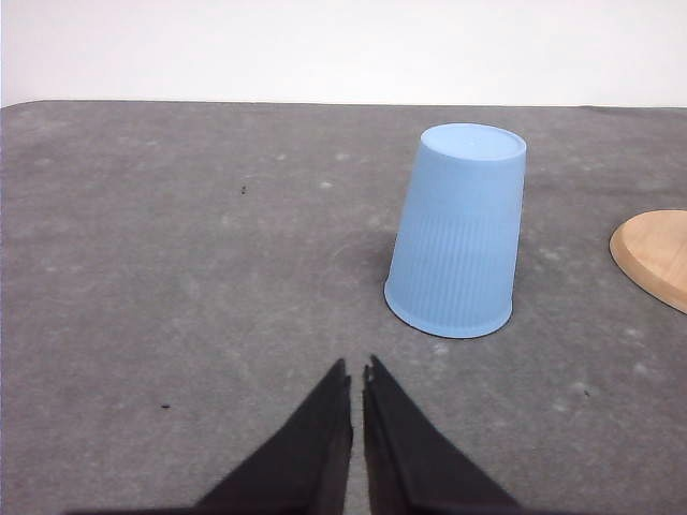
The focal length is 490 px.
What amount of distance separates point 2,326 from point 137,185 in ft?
0.66

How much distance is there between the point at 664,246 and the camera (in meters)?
0.37

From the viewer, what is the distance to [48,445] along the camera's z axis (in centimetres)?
22.7

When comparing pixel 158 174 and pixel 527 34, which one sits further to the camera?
pixel 527 34

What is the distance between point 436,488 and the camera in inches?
2.83

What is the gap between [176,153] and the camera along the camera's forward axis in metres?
0.53

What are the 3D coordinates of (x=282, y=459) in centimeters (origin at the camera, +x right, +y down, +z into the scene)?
(-1.2, 3.3, 7.9)

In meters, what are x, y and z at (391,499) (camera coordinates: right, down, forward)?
(0.005, 0.038, 0.077)

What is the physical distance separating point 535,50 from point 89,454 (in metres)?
0.70

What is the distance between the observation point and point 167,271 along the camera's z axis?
34.6cm

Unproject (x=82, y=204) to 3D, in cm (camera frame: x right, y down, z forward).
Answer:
(-23.9, -4.5, 42.5)

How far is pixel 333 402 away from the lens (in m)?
0.10

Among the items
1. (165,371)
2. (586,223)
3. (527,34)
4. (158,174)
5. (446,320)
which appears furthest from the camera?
(527,34)

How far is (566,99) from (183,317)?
648 mm

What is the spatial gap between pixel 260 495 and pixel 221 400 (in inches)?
7.67

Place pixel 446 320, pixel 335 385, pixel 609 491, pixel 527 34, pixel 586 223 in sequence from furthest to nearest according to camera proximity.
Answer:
pixel 527 34 > pixel 586 223 > pixel 446 320 > pixel 609 491 > pixel 335 385

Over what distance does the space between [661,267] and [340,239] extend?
234 millimetres

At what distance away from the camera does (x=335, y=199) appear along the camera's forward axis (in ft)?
1.48

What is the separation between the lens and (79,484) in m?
0.21

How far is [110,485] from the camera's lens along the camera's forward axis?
212 mm

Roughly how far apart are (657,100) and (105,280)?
776 millimetres

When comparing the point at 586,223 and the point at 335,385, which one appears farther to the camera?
the point at 586,223

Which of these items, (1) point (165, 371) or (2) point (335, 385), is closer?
(2) point (335, 385)
